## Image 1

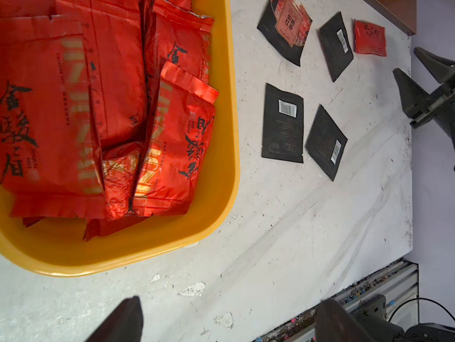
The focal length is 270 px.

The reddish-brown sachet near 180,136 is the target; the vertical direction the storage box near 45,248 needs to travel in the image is up.
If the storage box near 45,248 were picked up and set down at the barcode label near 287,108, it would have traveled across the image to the right.
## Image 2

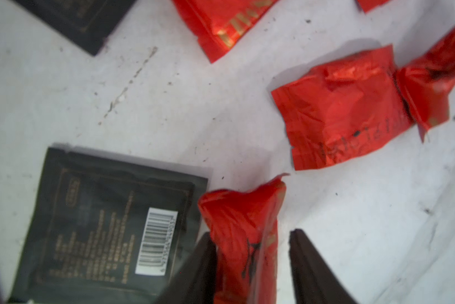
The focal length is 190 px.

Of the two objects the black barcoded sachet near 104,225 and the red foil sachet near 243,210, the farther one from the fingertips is the black barcoded sachet.
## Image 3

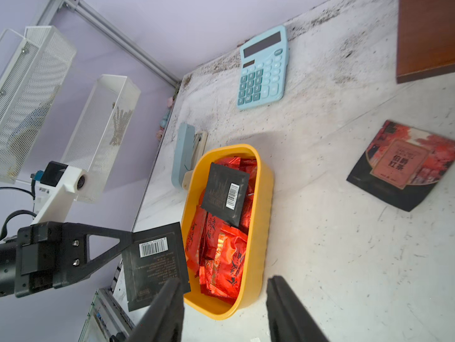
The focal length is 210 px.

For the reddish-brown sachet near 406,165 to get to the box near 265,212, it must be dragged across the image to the left.
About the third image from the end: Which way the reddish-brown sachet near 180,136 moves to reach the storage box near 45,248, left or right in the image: left.
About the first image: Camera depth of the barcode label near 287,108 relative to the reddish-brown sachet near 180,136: farther.
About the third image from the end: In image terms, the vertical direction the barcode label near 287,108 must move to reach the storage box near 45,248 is down.
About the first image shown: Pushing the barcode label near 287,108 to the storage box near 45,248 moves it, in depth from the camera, closer
